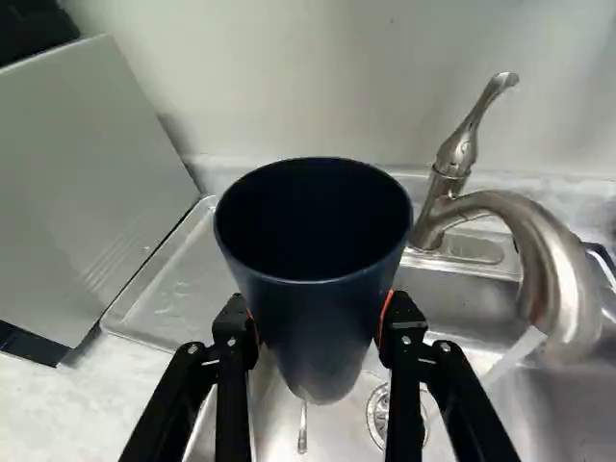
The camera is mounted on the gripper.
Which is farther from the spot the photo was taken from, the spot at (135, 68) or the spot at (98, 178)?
Of the spot at (135, 68) and the spot at (98, 178), the one sitting further away is the spot at (135, 68).
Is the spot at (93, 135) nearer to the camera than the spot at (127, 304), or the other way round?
Of the two, the spot at (127, 304) and the spot at (93, 135), the one nearest the camera is the spot at (93, 135).
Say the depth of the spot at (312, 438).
The distance from the camera to the spot at (312, 438) comes out to 33.3cm.
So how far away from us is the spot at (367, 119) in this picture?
The spot at (367, 119) sits 38.6cm from the camera.
